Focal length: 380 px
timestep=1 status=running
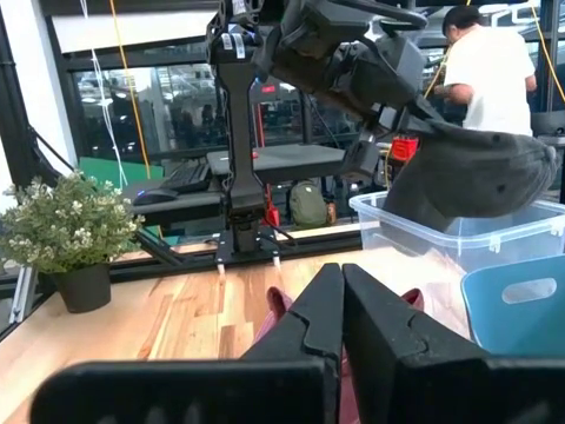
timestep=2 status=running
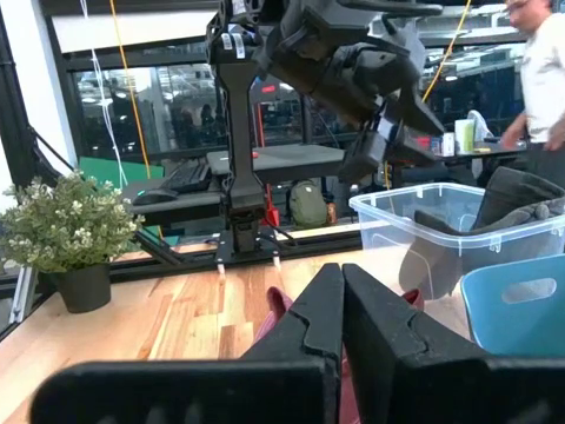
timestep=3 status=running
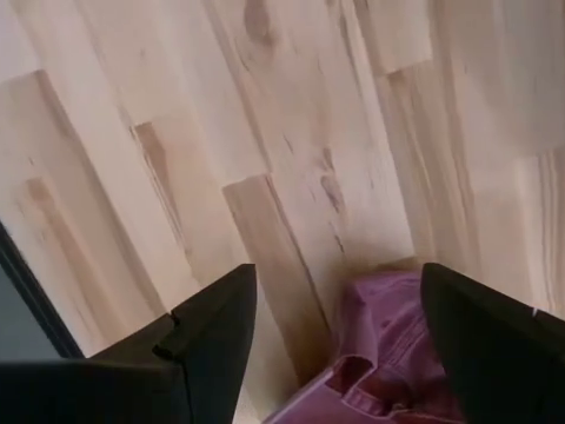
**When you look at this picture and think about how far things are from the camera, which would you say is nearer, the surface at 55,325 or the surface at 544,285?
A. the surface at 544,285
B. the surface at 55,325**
A

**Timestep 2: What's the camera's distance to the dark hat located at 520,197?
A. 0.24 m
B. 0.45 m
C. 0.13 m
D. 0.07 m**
B

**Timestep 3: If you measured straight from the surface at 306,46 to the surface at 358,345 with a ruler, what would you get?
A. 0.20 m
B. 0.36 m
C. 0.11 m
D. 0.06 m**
A

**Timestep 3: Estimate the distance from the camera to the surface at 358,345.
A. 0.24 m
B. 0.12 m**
A

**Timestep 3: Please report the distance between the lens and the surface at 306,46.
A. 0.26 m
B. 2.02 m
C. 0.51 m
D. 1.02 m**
A

